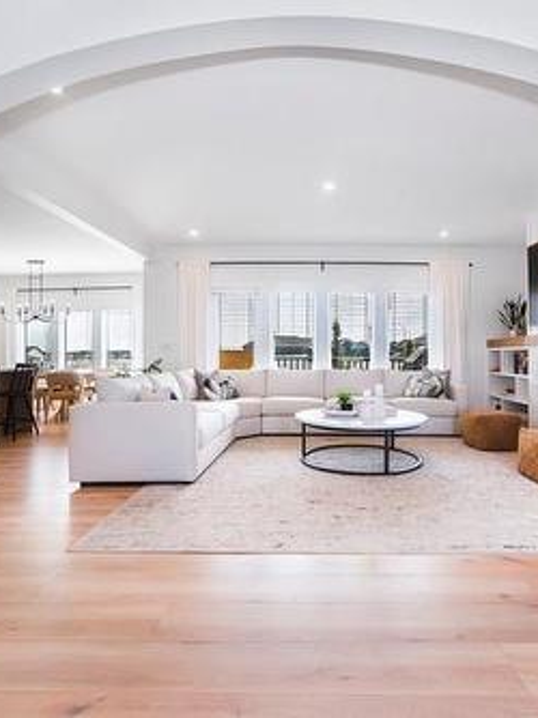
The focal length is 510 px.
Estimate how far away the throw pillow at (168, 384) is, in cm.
479.3
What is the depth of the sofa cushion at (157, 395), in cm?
418.4
